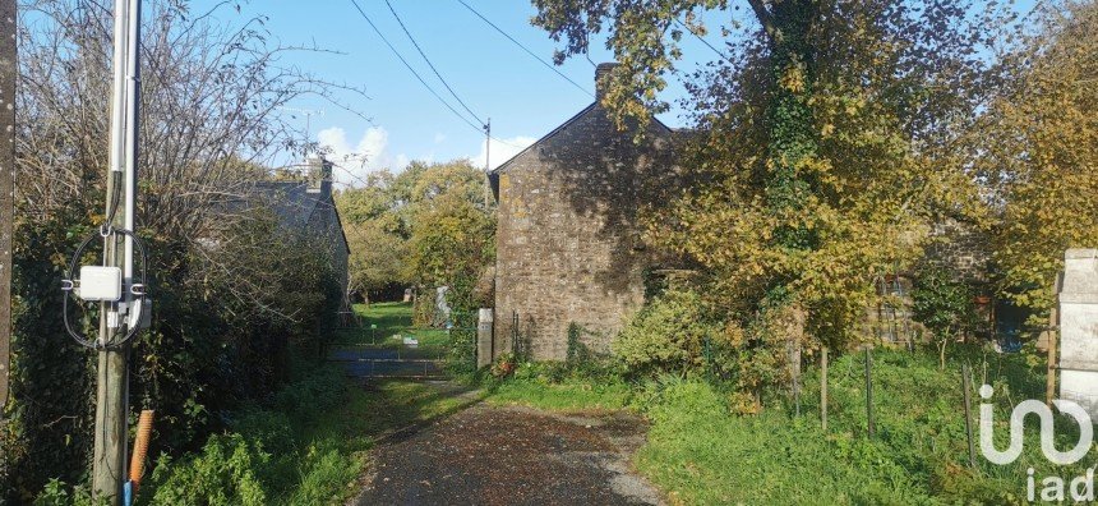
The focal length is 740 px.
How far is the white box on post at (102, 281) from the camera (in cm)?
542.6
